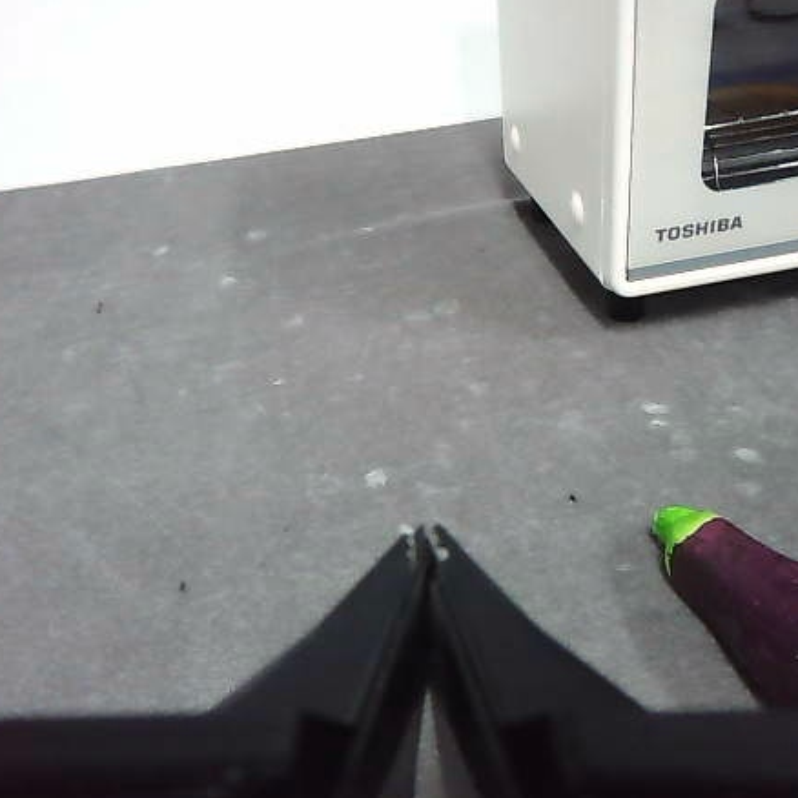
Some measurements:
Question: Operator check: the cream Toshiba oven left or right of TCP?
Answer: right

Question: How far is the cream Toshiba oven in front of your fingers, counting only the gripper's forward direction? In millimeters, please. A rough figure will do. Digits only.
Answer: 266

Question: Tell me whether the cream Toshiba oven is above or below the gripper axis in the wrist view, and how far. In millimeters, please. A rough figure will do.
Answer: up: 56

